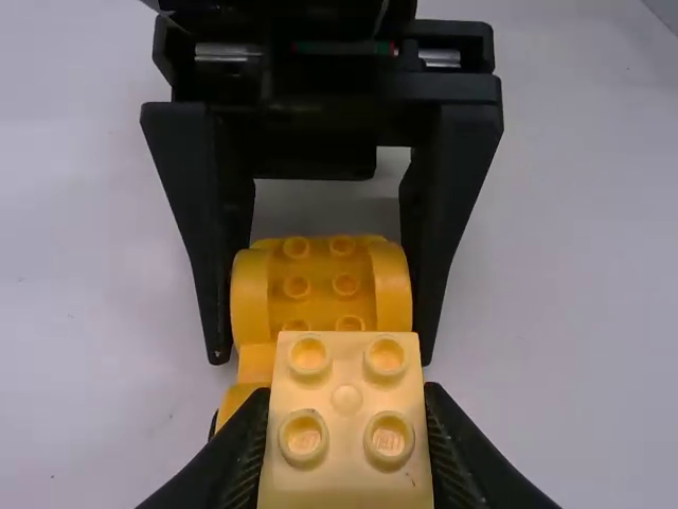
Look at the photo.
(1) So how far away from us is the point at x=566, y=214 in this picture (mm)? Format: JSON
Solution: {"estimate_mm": 189}
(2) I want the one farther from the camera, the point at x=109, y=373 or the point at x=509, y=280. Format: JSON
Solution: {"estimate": "point at x=509, y=280"}
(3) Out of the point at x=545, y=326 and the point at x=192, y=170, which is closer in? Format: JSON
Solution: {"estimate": "point at x=192, y=170"}
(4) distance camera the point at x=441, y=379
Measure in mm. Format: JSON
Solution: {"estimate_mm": 144}
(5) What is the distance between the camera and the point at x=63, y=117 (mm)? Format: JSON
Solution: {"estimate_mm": 228}
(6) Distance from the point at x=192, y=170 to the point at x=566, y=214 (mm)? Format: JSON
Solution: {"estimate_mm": 161}
